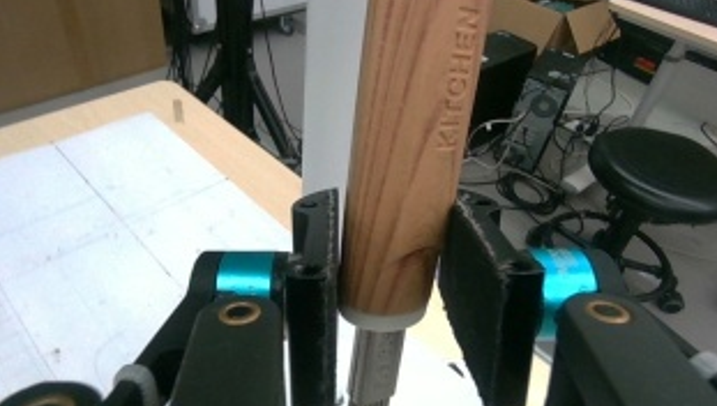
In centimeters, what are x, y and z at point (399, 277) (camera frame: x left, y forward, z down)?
(-0.8, 9.5, 1.4)

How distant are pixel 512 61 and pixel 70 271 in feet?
5.120

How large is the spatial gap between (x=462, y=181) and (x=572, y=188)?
36.2cm

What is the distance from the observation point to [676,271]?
1.529 metres

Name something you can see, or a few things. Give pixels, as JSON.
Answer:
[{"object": "wooden handle", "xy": [420, 111]}]

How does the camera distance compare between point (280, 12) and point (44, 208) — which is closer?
point (44, 208)

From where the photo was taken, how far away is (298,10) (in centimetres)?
266.8

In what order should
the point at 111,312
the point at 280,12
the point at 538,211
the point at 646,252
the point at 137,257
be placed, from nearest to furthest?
the point at 111,312 < the point at 137,257 < the point at 646,252 < the point at 538,211 < the point at 280,12

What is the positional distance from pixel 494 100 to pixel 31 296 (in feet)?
5.165

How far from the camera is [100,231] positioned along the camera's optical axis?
514 millimetres

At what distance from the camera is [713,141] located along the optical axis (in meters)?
2.023

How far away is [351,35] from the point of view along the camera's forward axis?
5.59 inches

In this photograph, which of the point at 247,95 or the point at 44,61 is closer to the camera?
the point at 247,95

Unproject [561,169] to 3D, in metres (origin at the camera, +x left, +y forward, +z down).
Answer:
(-0.740, 1.863, -0.121)

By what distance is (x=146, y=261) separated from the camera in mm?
492

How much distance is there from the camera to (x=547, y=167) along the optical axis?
1879 mm

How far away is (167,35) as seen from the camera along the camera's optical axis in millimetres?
2195

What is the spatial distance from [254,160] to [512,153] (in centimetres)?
135.4
